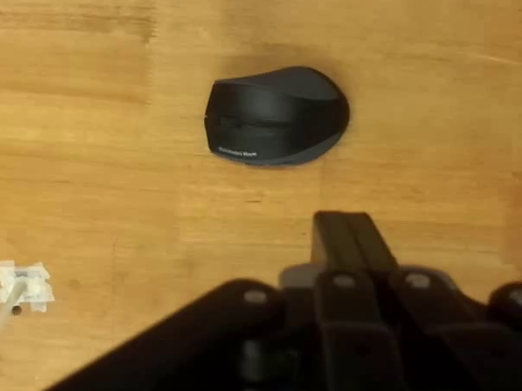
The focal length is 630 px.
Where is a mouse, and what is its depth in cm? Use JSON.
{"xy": [276, 110], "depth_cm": 43.5}
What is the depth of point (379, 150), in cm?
47.5
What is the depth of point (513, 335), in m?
0.102
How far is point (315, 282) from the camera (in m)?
0.129
